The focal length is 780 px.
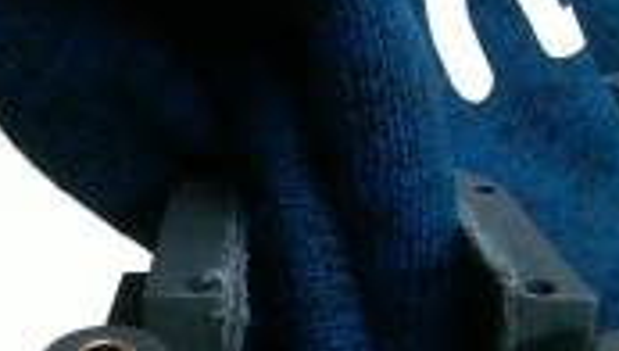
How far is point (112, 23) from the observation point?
0.094 meters

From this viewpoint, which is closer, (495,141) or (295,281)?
(295,281)

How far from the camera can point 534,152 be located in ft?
0.547

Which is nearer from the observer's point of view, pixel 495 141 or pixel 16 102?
pixel 16 102

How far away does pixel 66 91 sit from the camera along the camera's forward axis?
95 mm

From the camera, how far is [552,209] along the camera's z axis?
165mm

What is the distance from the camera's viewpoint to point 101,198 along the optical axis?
4.03 inches

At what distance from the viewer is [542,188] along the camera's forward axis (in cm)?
16.5

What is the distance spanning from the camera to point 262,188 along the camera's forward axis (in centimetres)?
9.0

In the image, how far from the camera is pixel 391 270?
0.282ft

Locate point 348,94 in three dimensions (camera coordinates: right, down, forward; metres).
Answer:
(0.004, -0.009, 0.084)

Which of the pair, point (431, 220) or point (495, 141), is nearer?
point (431, 220)

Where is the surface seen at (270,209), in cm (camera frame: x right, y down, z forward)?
(-0.5, 0.4, 9.0)

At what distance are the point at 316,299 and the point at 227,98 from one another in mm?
27

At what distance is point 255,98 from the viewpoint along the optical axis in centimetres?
9.2

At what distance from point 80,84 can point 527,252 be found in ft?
0.183

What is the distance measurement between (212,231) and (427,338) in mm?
27

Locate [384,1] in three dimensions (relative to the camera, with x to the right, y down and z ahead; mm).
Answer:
(8, -19, 84)

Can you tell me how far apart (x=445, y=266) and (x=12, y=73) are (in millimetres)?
57

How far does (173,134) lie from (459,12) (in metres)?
0.084

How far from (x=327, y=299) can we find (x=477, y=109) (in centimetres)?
8.2
